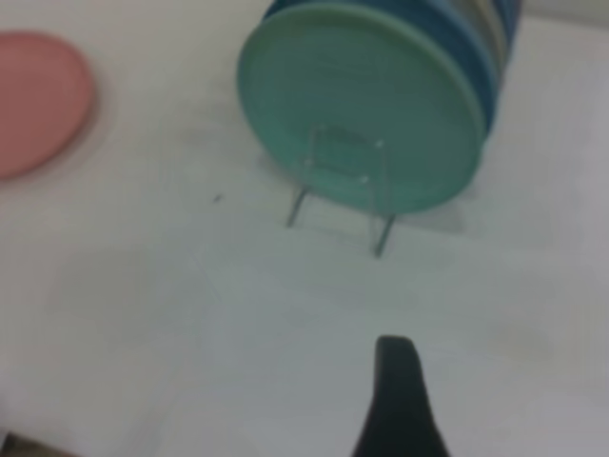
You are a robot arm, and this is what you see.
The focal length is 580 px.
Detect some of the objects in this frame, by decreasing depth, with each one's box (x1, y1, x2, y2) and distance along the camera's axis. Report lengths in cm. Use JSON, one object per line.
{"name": "pink plate", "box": [0, 32, 95, 178], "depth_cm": 61.2}
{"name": "green plate", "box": [238, 4, 485, 214], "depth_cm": 45.2}
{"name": "green plate", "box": [472, 0, 509, 71], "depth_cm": 42.9}
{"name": "green plate", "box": [450, 0, 507, 80], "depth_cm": 41.0}
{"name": "blue plate", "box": [265, 0, 499, 130], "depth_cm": 38.1}

